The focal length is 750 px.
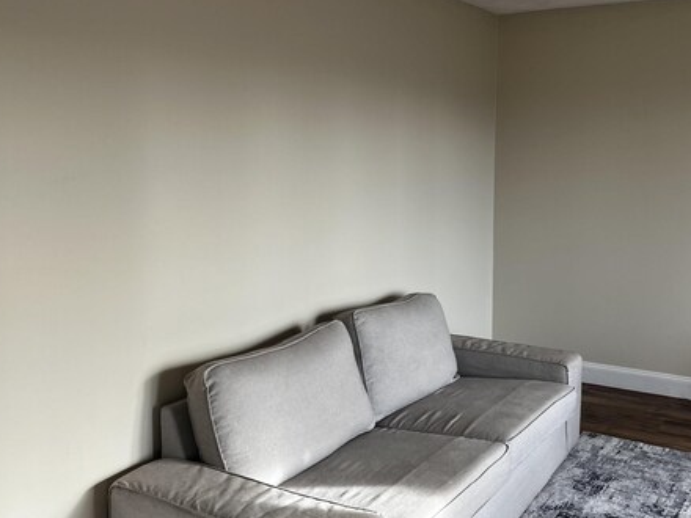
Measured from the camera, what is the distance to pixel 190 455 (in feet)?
8.77

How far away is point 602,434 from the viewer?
13.4 feet

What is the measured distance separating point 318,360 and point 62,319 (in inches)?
38.4

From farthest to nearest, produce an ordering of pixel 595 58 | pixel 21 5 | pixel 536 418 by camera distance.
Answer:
pixel 595 58
pixel 536 418
pixel 21 5

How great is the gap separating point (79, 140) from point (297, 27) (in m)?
1.25

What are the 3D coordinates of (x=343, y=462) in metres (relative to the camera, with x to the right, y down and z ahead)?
(-0.01, 0.74, 2.80)

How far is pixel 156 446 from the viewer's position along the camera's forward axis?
2751mm

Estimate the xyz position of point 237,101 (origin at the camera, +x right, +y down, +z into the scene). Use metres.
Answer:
(-0.43, -0.63, 2.98)

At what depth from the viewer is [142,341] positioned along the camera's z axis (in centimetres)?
267

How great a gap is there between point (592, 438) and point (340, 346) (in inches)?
67.6

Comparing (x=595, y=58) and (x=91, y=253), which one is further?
(x=595, y=58)

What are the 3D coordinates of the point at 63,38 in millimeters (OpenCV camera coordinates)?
(-863, -677, 2315)

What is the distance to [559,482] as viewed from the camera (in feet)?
11.5

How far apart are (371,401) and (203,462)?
89 cm

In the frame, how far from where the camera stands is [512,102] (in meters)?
5.02

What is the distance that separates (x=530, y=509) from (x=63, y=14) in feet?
8.62

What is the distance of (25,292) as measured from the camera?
2289 mm

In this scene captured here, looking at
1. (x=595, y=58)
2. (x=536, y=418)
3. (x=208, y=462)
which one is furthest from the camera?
(x=595, y=58)

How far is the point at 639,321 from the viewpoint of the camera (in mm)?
4723

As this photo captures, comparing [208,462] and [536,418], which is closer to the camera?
[208,462]

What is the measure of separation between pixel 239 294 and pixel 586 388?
2.78 meters

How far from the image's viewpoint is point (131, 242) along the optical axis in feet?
8.50

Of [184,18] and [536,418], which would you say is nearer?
[184,18]
